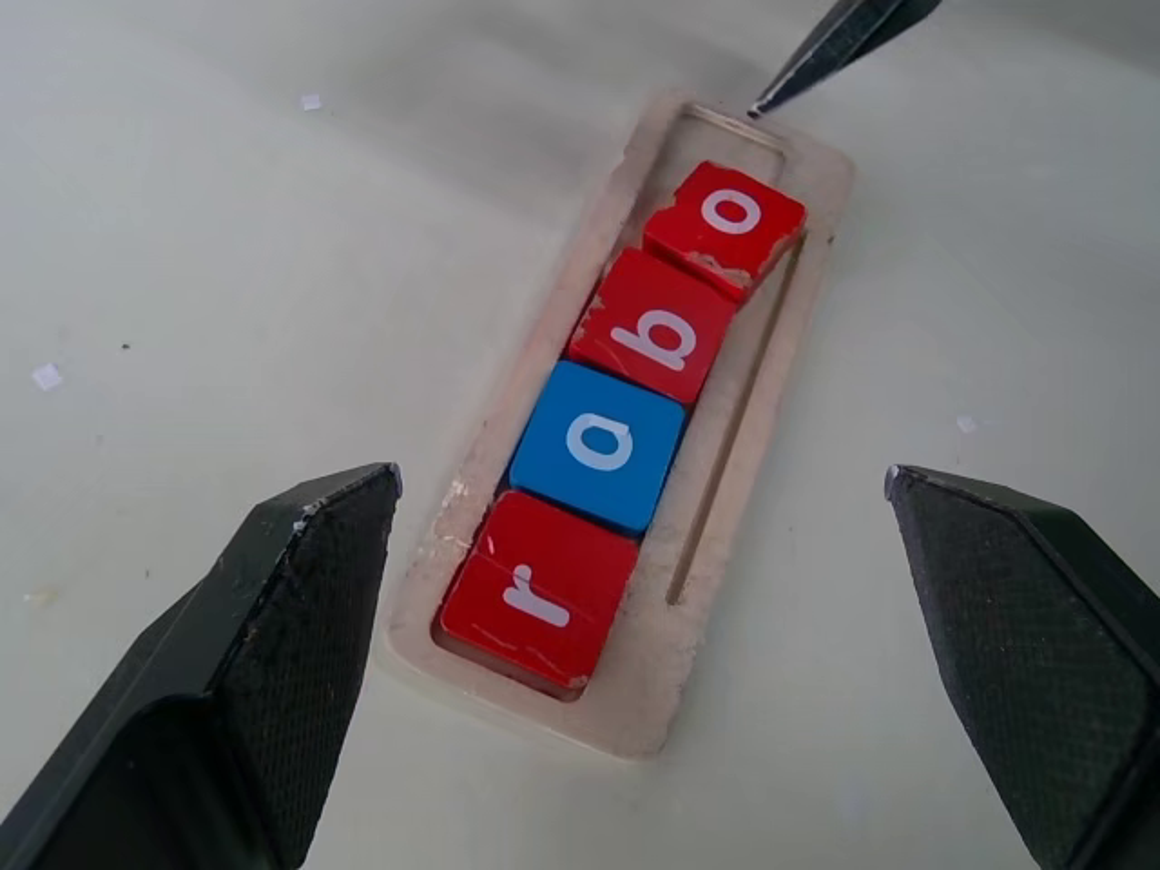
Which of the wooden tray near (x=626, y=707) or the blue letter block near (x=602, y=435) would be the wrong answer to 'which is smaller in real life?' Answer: the wooden tray
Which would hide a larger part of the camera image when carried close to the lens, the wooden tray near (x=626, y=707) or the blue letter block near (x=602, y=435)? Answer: the wooden tray
